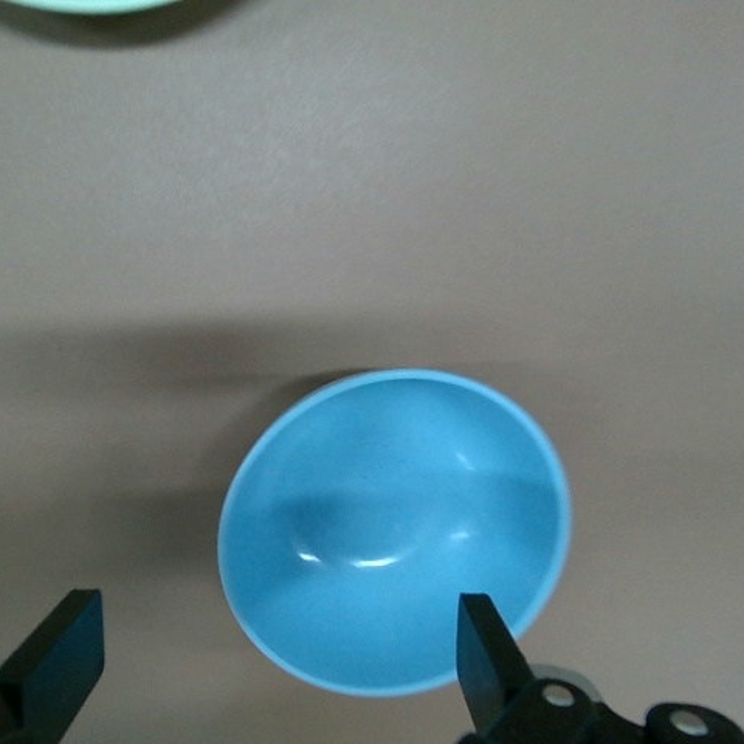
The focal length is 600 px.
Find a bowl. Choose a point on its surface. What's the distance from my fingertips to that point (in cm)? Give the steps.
Where the fingertips would meet: pixel (283, 605), depth ≈ 16.4 cm
Bowl: pixel (396, 527), depth ≈ 27.5 cm
Forward = object depth - fingertip depth = 27.5 - 16.4 = 11.1 cm
Right of the fingertips ≈ 4.5 cm
Down from the fingertips ≈ 0.6 cm
Straight-line distance = √(forward² + right² + down²) = √(11.1² + 4.5² + 0.6²) = 12.0 cm
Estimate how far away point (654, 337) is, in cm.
27.3
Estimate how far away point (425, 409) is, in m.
0.251
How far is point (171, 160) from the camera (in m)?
0.228
